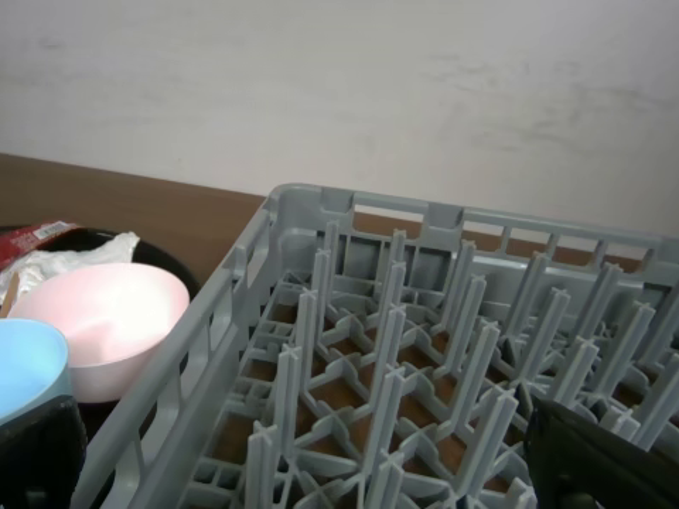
> Estimate, in the real 3D scene, the distance from the spot at pixel (x=635, y=314) to the rack at pixel (x=416, y=355). No need to be exact. Answer in a sentence. Don't guess: give "n/a" if it isn't shown.
My estimate is 15 cm.
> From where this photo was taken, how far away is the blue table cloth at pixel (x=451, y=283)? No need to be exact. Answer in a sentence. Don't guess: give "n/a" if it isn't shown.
n/a
